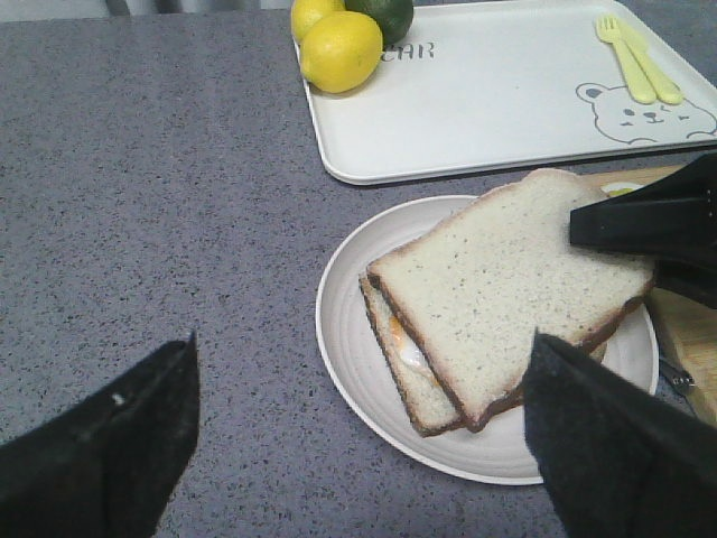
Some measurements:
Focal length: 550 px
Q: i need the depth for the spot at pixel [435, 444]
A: 29.7 cm
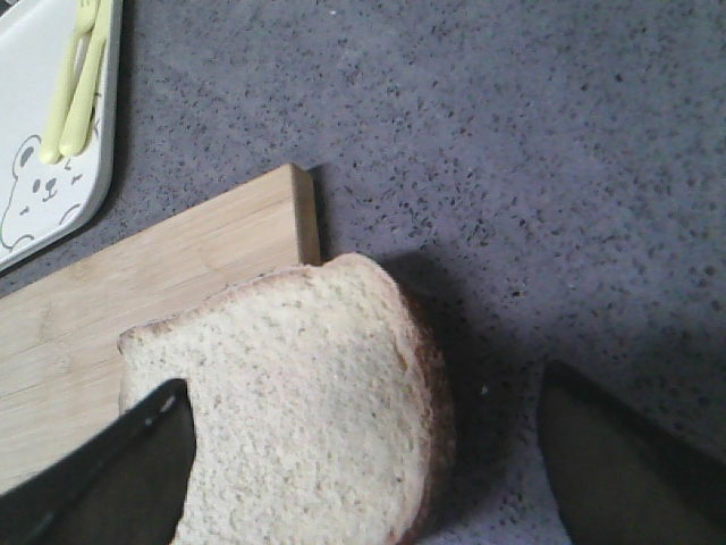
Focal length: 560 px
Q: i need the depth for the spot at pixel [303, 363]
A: 19.4 cm
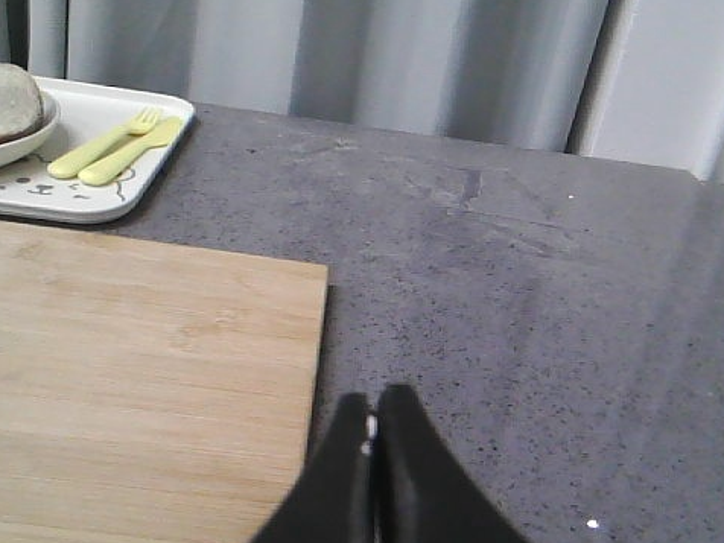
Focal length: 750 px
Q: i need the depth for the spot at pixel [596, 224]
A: 63.8 cm
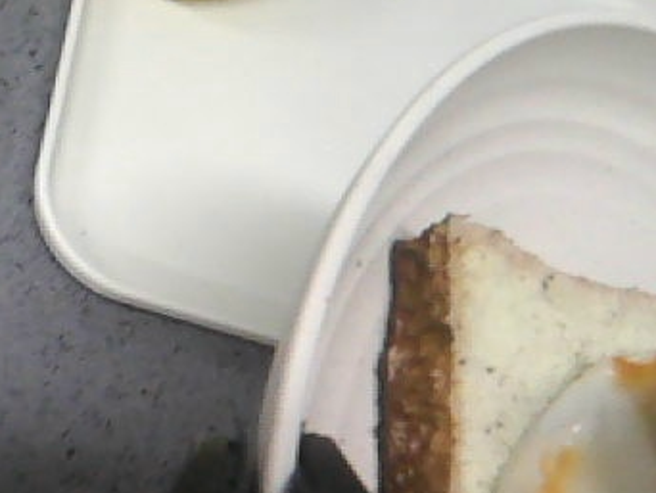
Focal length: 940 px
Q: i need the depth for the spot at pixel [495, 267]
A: 17.9 cm
